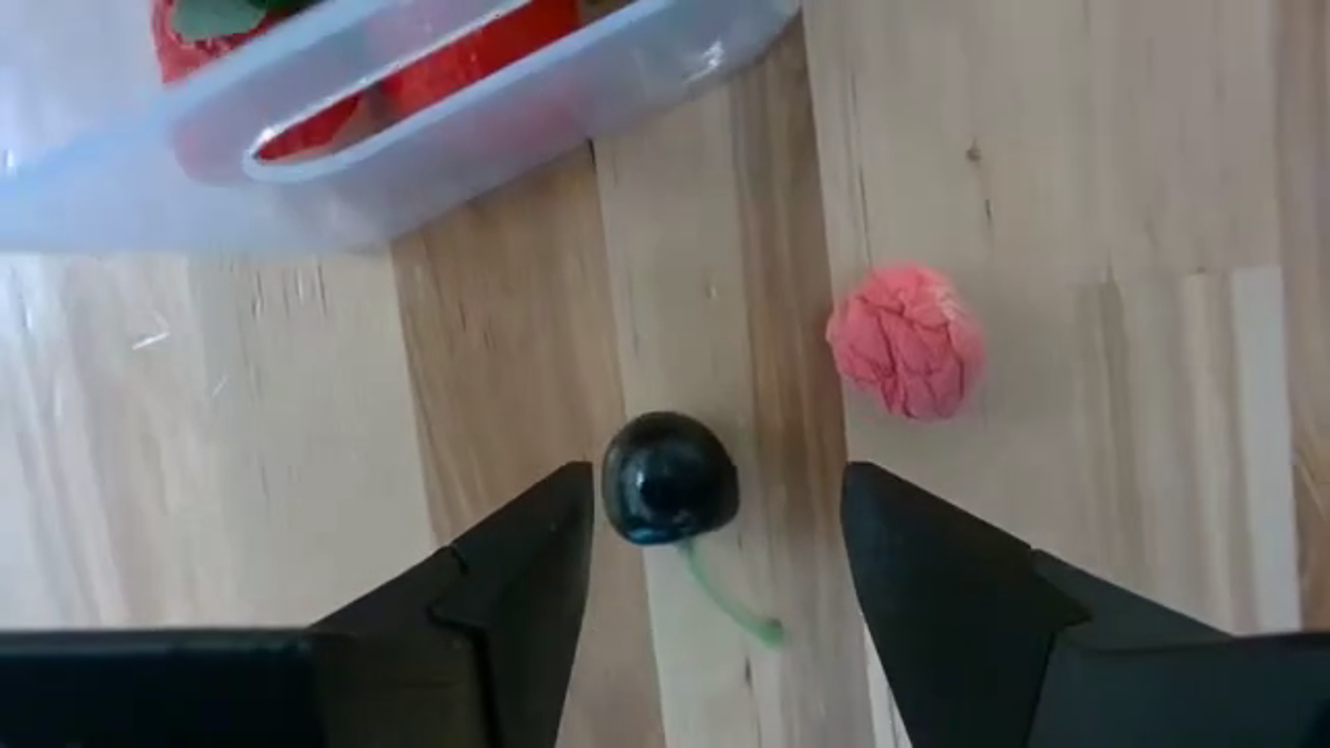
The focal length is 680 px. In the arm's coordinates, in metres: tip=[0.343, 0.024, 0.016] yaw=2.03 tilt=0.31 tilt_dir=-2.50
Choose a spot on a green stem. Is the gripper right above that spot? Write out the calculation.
Green stem: pixel (722, 597)
Where the gripper would land: (730, 478)
Gap right in the picture ~ -0.002 m
Gap up in the picture ~ -0.026 m
Picture right, in the arm's axes = (cos(yaw), sin(yaw)) = (cos(2.03), sin(2.03)) = (-0.443, 0.896)
Picture up, in the arm's axes = (-sin(yaw), cos(yaw)) = (-0.896, -0.443)
Move = gap right * picture right + gap up * picture up = -0.002 * (-0.443, 0.896) + (-0.026) * (-0.896, -0.443) = (0.024, 0.010) m
Goal = tip + move = (0.343, 0.024) + (0.024, 0.010) = (0.367, 0.034) m
Length of the move = sqrt(0.024**2 + 0.010**2) = 0.026 m
Lined up (within 0.02 m)? 0.026 >= 0.02, so no
